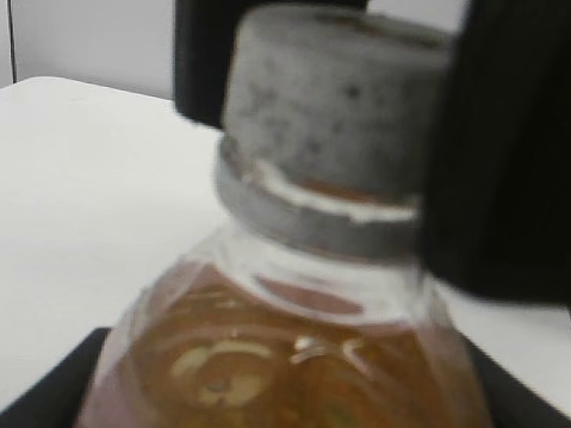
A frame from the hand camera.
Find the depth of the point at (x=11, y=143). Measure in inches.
21.2 inches
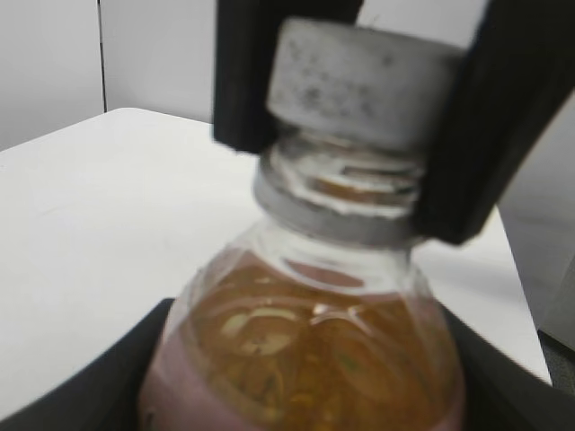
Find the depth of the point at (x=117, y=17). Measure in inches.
27.3 inches
